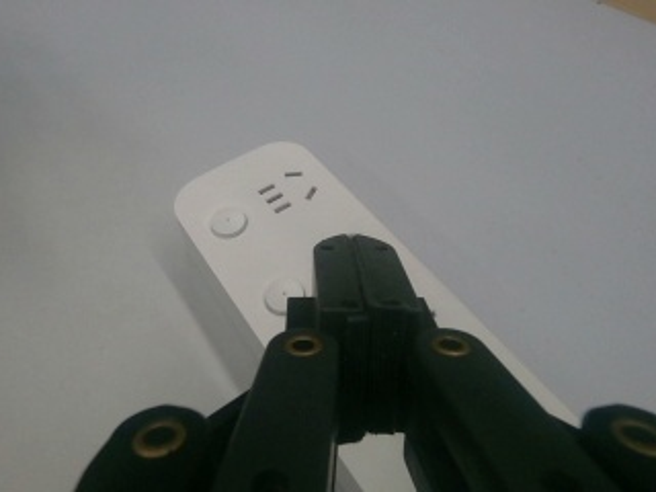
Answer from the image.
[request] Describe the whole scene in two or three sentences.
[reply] A white power strip with slotted sockets and round buttons lies on a plain, pale grey surface. A dark gripper with brass-coloured rings at its joints reaches in from the bottom, covering part of the strip. A small bit of something tan shows in the top right corner.
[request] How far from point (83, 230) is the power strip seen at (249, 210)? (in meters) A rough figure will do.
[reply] 0.10
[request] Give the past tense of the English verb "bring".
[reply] Brought
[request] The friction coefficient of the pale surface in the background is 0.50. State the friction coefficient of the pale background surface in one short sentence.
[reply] The friction coefficient of the surface is 0.50.
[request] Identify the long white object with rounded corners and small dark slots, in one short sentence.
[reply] It is a power strip.
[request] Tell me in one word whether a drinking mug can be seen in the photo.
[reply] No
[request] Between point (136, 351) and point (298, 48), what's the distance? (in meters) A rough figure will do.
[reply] 0.23
